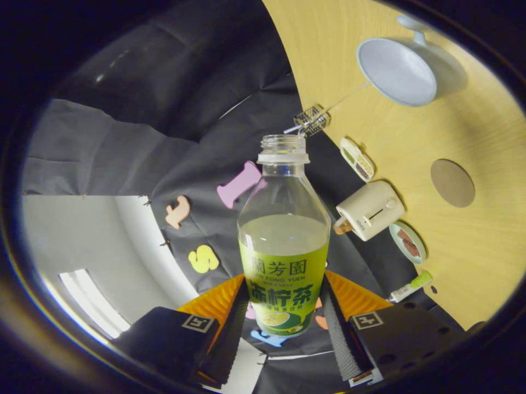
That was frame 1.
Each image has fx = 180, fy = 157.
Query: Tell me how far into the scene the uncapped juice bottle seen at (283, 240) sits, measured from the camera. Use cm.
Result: 9 centimeters.
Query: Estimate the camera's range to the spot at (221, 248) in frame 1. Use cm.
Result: 101 centimeters.
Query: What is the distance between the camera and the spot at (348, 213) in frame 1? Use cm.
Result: 47 centimeters.
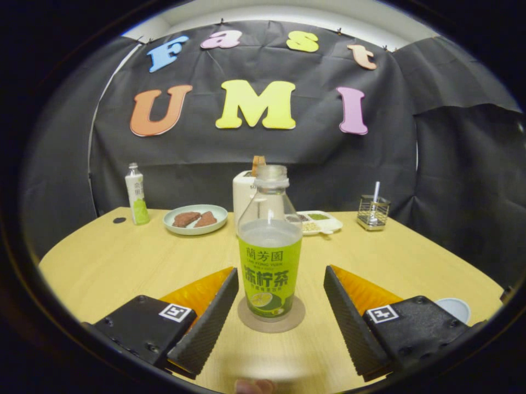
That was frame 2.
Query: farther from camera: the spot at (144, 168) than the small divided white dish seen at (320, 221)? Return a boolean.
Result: True
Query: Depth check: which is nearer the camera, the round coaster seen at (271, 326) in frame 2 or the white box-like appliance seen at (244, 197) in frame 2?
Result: The round coaster.
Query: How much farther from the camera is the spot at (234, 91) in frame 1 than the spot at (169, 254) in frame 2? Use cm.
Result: 44 centimeters.
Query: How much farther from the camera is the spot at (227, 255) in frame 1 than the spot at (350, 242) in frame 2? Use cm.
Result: 61 centimeters.
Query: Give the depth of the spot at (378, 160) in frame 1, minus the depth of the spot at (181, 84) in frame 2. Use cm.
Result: -12 centimeters.
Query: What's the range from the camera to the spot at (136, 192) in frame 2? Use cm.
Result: 43 centimeters.
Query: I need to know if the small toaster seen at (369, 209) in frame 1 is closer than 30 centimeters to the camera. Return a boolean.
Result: False
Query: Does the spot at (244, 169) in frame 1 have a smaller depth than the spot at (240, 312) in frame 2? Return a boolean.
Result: False
